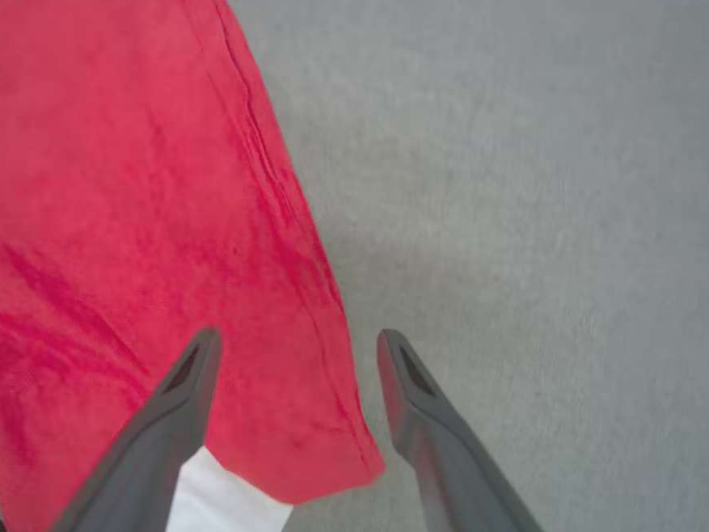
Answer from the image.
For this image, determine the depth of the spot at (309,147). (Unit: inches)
8.4in.
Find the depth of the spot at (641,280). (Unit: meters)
About 0.242m from the camera.
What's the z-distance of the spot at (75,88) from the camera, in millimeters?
I'd estimate 194mm.
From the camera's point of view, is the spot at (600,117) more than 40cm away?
no
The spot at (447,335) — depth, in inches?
Depth: 8.6in.
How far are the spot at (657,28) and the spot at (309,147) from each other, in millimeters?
That's roughly 238mm.
